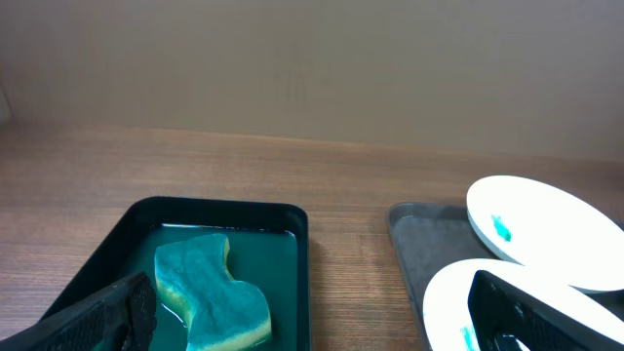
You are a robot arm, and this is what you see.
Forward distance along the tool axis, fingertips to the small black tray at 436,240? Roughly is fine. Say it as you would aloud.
two hundred thirty-nine millimetres

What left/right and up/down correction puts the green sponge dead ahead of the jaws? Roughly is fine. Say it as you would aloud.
left by seventy-two millimetres, down by one hundred twenty-six millimetres

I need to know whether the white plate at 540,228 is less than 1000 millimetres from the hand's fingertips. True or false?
true

